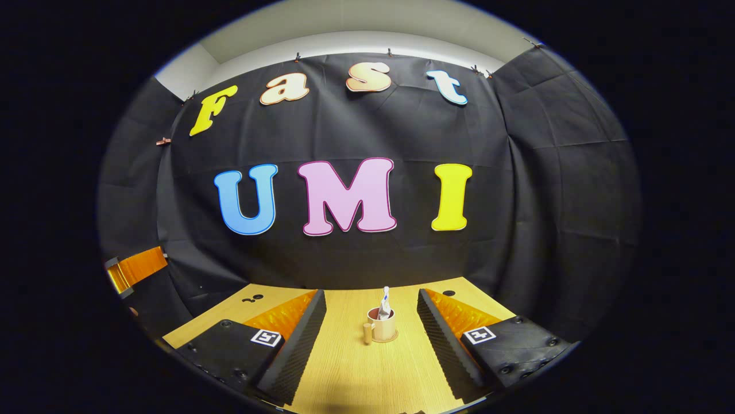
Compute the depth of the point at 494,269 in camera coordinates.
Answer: 74.0 cm
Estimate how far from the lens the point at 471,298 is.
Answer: 57.3 cm
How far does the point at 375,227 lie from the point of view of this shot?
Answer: 71.2 cm
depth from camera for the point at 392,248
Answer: 74.2 cm
